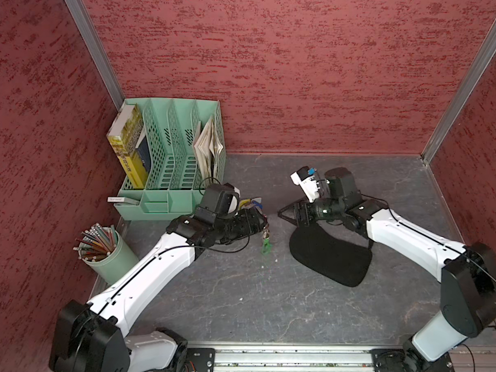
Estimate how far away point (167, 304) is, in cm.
85.5
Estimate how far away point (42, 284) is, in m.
0.723
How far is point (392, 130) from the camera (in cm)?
117.4
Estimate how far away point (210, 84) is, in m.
1.016
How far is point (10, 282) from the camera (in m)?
0.632
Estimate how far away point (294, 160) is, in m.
1.225
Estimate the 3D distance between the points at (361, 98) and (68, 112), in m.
0.917
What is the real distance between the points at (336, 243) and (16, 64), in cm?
94.7
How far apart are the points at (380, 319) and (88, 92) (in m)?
1.089
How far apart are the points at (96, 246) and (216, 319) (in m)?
0.393
